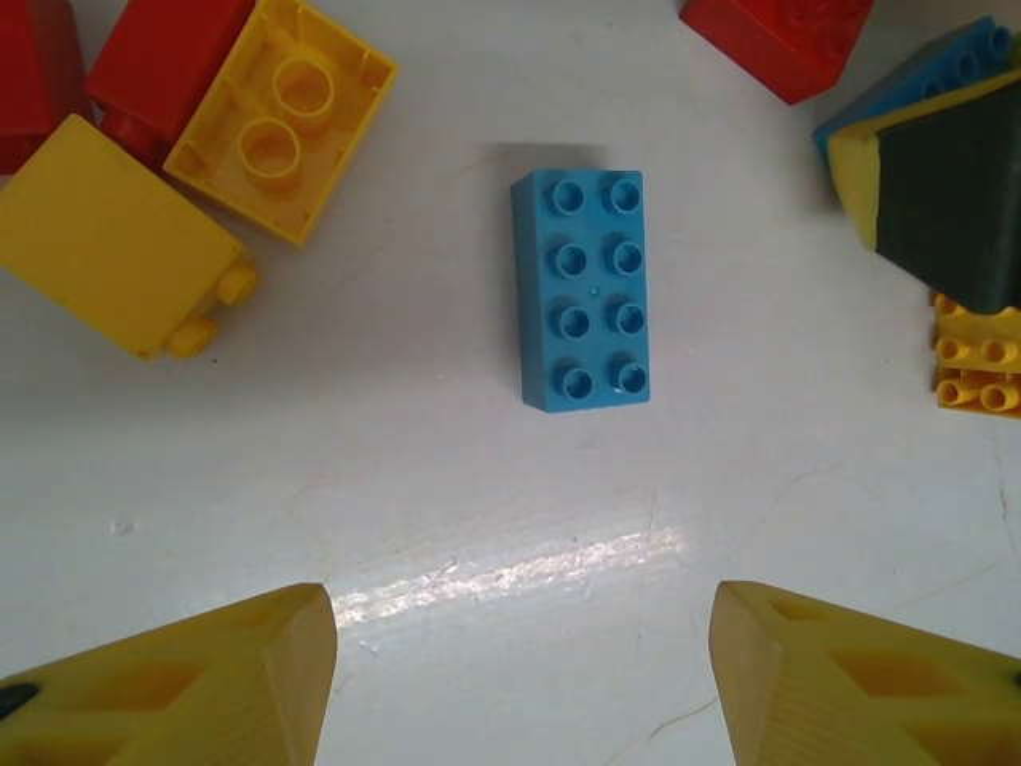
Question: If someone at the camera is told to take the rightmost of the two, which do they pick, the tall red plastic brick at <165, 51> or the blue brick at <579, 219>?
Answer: the blue brick

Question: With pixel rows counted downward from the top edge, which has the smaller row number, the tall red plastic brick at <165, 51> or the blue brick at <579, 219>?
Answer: the tall red plastic brick

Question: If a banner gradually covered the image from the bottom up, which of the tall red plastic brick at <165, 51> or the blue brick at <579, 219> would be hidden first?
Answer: the blue brick

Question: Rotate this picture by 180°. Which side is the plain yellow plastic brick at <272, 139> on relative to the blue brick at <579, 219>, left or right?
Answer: right

